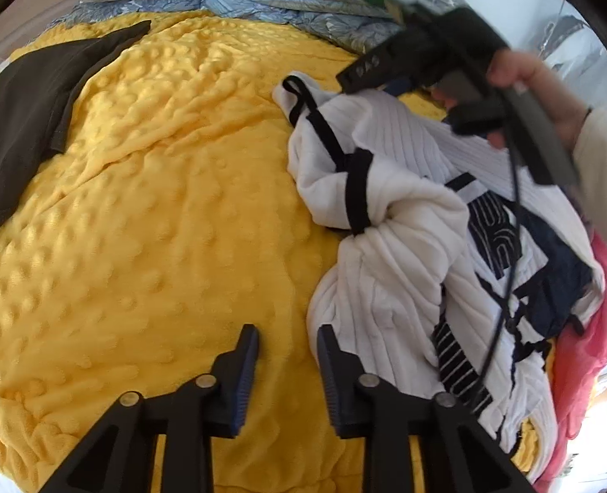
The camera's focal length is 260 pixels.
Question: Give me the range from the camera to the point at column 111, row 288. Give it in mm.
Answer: 102

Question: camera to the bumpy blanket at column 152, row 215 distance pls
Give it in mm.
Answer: 125

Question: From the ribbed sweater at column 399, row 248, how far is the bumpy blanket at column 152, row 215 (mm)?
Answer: 130

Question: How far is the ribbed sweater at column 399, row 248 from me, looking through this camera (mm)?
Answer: 115

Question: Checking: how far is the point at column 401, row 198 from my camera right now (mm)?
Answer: 112

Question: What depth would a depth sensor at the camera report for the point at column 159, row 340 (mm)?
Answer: 99

